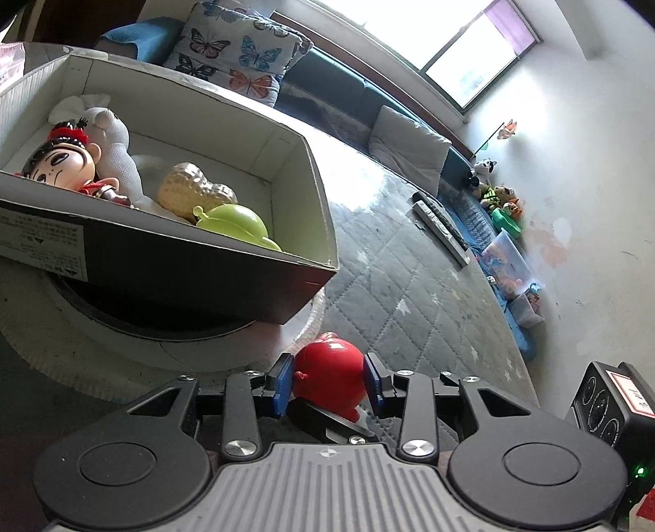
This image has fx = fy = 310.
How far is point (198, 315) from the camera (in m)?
0.189
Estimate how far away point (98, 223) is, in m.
0.104
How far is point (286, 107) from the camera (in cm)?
145.0
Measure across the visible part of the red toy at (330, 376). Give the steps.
Actual size ≈ 4.0 cm
Edges: (318, 407), (346, 341)
Size in pixels = √((346 − 318)² + (407 − 341)²) = 72 px
